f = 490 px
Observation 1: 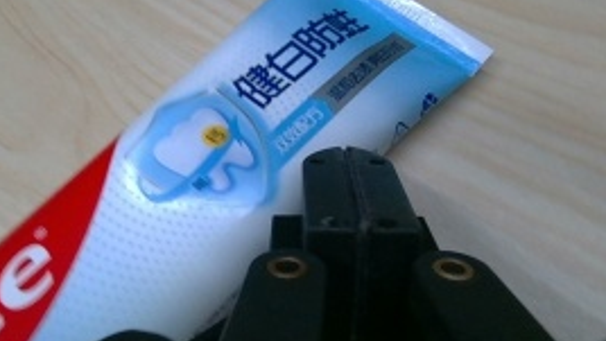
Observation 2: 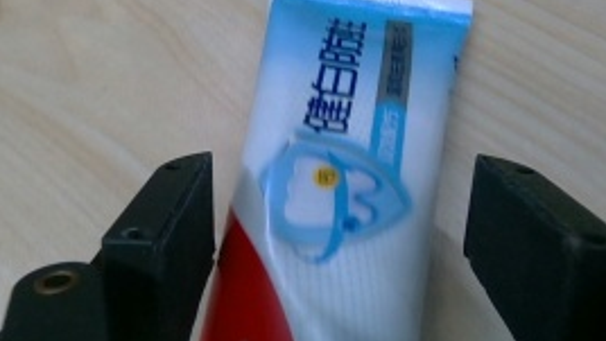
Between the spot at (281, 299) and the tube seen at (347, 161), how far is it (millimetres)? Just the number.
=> 35
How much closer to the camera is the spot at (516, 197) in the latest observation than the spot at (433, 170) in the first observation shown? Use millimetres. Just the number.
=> 41
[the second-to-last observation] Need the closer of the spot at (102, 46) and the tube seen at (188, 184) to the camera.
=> tube seen at (188, 184)
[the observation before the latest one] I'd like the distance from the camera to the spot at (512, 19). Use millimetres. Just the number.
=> 138
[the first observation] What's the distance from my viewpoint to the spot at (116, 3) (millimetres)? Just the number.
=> 155
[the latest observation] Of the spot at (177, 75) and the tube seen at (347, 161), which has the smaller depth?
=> tube seen at (347, 161)
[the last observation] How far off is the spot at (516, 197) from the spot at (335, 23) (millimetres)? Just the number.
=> 75
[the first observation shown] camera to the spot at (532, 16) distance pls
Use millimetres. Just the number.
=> 138
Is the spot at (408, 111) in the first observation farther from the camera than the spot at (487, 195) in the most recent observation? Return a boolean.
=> true
